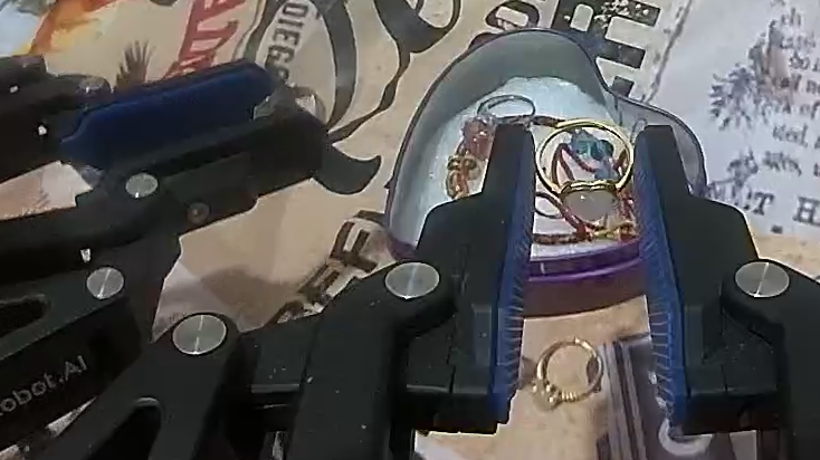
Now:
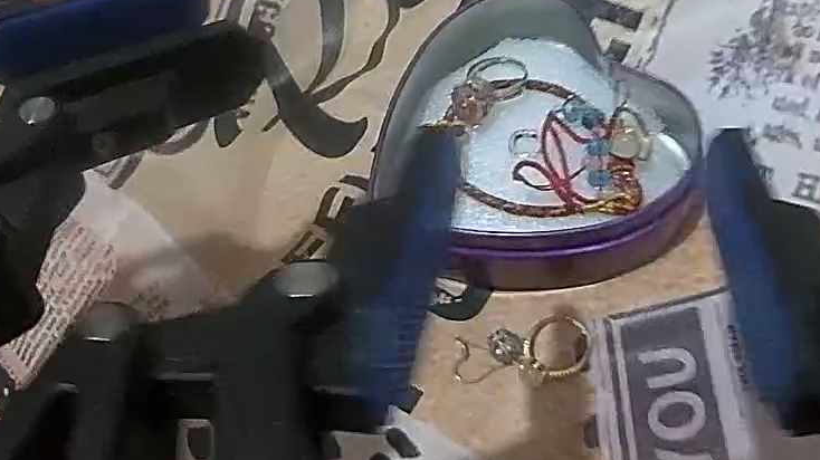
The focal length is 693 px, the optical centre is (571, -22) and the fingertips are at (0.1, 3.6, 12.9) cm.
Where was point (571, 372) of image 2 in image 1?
[583, 393]
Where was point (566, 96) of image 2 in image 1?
[574, 130]
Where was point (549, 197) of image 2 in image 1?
[559, 225]
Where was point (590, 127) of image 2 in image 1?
[599, 159]
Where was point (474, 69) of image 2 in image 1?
[483, 106]
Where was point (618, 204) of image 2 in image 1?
[624, 231]
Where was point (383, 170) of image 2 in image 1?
[399, 204]
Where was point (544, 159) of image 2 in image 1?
[554, 189]
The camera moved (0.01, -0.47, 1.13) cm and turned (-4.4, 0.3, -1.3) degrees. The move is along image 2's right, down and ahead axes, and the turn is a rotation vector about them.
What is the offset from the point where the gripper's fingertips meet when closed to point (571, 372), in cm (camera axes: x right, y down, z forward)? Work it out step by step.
In image 1: (583, 393)
Lens distortion: too large to triangulate
Depth by eye: about 17.9 cm
Right of the camera: about 0.0 cm
Down from the camera: about 11.5 cm
Offset = (right, down, depth) - fingertips = (0.0, 11.5, 17.9) - (0.1, 3.6, 12.9) = (-0.1, 7.9, 5.0) cm
Would closing now pinch that exact spot? no
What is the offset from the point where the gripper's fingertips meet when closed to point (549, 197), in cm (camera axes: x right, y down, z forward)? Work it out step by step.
In image 1: (559, 225)
Lens distortion: too large to triangulate
Depth by eye: about 19.8 cm
Right of the camera: about -0.7 cm
Down from the camera: about 6.5 cm
Offset = (right, down, depth) - fingertips = (-0.7, 6.5, 19.8) - (0.1, 3.6, 12.9) = (-0.8, 2.9, 6.9) cm
Would closing now pinch that exact spot? no
